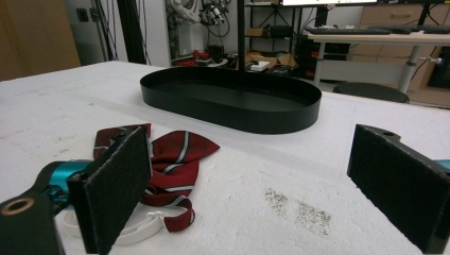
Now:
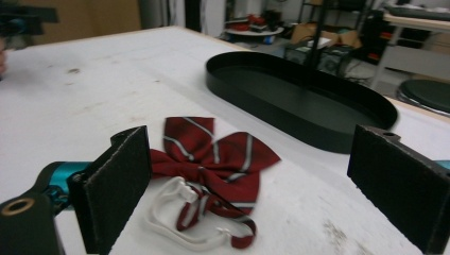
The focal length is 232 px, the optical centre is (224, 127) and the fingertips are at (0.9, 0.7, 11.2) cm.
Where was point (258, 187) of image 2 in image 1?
[197, 173]
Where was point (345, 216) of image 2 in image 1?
[285, 182]
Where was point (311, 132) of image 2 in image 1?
[250, 120]
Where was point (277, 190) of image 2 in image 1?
[217, 173]
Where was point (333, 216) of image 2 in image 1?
[274, 184]
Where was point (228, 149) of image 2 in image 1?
[163, 145]
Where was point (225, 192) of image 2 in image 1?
[159, 181]
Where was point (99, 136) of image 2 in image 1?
[15, 161]
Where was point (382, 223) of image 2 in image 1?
[320, 181]
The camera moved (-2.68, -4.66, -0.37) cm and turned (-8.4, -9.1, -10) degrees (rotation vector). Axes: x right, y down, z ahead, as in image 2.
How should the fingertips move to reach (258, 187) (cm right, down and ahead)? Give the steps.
Match in image 1: (197, 173)
Lens distortion: small
Corrected for the turn = (197, 173) rotated by (8.4, 9.1, 10) degrees = (230, 136)
Shift in y = 136 - 187 = -51 px
Pixels from centre = 136 - 127 = 9 px
Depth = (focal length × move down - pixels from centre × move ahead) / shift = (232 × (-4.66) - 9 × (-0.37)) / (-51) = (-1081.12 - (-3.33)) / (-51) = -1077.79 / (-51) = 21.1 cm
Right of the camera = (x - centre x) × depth / focal length = (258 - 224) × 21.1 / 232 = 3.1 cm
Down from the camera = (y - centre y) × depth / focal length = (187 - 127) × 21.1 / 232 = 5.5 cm
Offset = (right, down, depth) - fingertips = (3.1, 5.5, 21.1) - (0.9, 0.7, 11.2) = (2.2, 4.8, 9.9) cm
Would the fingertips close on that exact spot? no
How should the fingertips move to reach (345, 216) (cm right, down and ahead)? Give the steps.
Match in image 1: (285, 182)
Lens distortion: small
Corrected for the turn = (285, 182) rotated by (8.4, 9.1, 10) degrees = (316, 162)
Shift in y = 162 - 216 = -54 px
Pixels from centre = 162 - 127 = 35 px
Depth = (focal length × move down - pixels from centre × move ahead) / shift = (232 × (-4.66) - 35 × (-0.37)) / (-54) = (-1081.12 - (-12.95)) / (-54) = -1068.17 / (-54) = 19.8 cm
Right of the camera = (x - centre x) × depth / focal length = (345 - 224) × 19.8 / 232 = 10.3 cm
Down from the camera = (y - centre y) × depth / focal length = (216 - 127) × 19.8 / 232 = 7.6 cm
Offset = (right, down, depth) - fingertips = (10.3, 7.6, 19.8) - (0.9, 0.7, 11.2) = (9.4, 6.9, 8.6) cm
Would the fingertips close on that exact spot? no
